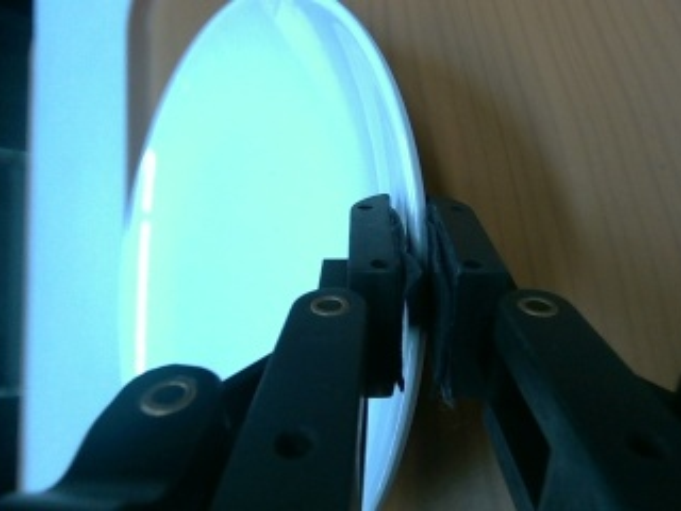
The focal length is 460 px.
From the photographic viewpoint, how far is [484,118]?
0.125 meters

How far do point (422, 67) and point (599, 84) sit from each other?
0.179ft

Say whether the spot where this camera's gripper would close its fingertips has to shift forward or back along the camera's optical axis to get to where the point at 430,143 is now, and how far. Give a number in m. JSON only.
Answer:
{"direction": "forward", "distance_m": 0.031}

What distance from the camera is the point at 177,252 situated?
0.231 metres

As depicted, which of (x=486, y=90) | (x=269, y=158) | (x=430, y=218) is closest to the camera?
(x=430, y=218)

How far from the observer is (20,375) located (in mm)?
1527

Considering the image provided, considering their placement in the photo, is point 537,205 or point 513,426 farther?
point 537,205

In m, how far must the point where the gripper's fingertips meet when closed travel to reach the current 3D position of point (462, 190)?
0.034

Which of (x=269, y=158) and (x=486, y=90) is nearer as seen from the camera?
(x=486, y=90)

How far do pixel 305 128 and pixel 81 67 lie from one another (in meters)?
0.304

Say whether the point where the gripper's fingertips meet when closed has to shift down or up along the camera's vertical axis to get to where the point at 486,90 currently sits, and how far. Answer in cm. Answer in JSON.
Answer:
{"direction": "up", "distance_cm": 4.1}

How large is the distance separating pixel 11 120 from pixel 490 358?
2.015 m

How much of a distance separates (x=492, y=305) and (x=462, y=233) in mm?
18

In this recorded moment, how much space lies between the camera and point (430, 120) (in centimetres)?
13.8

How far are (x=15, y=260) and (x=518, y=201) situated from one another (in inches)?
74.71

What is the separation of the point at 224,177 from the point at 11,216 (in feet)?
5.835

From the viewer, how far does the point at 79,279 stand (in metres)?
0.346

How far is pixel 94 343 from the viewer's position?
31.8 cm

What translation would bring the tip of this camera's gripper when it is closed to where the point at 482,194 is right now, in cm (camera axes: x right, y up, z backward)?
(2.6, 1.2, -1.8)

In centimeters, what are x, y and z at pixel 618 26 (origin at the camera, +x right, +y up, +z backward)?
(6.5, 5.3, -10.2)

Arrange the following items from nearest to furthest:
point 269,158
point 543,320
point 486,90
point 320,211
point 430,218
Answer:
point 543,320, point 430,218, point 486,90, point 320,211, point 269,158

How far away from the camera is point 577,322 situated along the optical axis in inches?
2.75

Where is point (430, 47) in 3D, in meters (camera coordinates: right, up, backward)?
(0.028, 0.064, -0.140)

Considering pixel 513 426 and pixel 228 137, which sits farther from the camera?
pixel 228 137

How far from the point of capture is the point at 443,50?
5.38 inches

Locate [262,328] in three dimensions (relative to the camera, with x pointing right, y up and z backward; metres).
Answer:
(-0.030, -0.029, -0.185)

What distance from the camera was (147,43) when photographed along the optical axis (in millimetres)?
281
